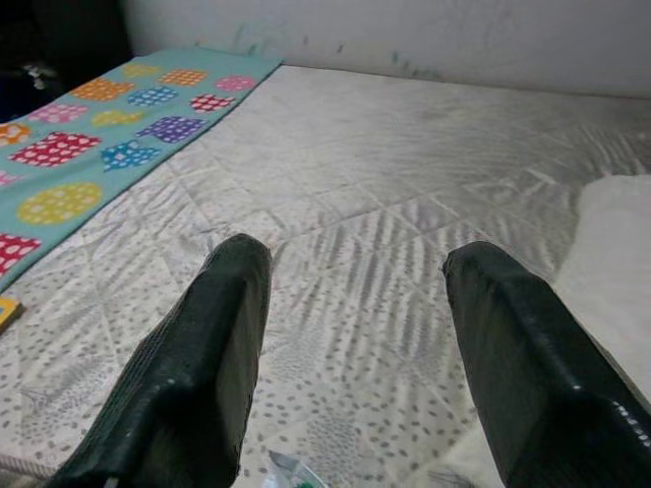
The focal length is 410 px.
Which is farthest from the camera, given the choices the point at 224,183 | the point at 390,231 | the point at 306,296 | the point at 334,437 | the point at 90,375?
the point at 224,183

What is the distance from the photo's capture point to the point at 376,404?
0.48 m

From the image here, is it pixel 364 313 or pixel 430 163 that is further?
pixel 430 163

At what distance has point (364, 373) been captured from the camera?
1.692ft

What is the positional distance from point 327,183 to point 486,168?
1.206 ft

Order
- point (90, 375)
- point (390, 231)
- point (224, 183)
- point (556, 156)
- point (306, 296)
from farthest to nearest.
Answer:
point (556, 156), point (224, 183), point (390, 231), point (306, 296), point (90, 375)

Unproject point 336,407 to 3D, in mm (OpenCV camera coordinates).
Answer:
(13, 193, 481)

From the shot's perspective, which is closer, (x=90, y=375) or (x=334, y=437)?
(x=334, y=437)

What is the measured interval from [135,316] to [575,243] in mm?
624

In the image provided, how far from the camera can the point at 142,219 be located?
2.509ft

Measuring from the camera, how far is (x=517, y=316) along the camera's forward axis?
2.70 inches

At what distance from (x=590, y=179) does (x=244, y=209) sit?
0.75 meters

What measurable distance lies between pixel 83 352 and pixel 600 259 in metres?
0.65

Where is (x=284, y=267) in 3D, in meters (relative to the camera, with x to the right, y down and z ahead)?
(-0.065, 0.045, 0.665)

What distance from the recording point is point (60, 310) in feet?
1.94

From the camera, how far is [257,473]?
42.3cm

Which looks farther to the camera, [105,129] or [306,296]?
[105,129]

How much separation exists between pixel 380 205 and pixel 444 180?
0.585 feet

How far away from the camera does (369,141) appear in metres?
1.03

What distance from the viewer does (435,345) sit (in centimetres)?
55.2

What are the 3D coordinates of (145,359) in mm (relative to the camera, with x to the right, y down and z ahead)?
(-26, 17, 61)

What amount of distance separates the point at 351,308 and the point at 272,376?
15.2 centimetres

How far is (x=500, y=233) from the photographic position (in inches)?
29.48
